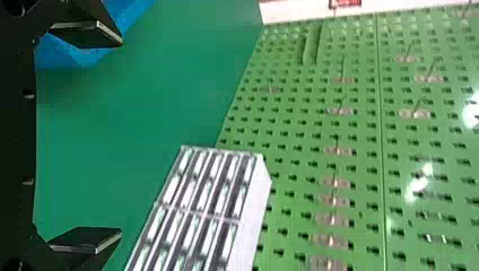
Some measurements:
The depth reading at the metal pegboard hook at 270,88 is 91.2 cm.
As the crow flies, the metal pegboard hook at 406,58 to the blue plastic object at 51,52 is 97.8 cm.
